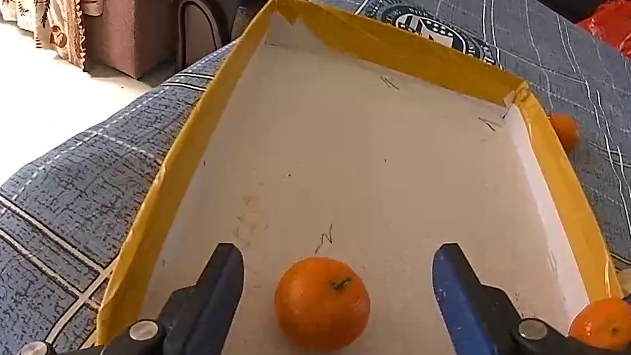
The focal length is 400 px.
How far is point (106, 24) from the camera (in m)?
1.25
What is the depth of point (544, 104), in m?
0.39
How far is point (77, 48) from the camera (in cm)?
130.8
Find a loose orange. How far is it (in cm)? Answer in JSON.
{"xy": [322, 311], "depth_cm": 13.5}
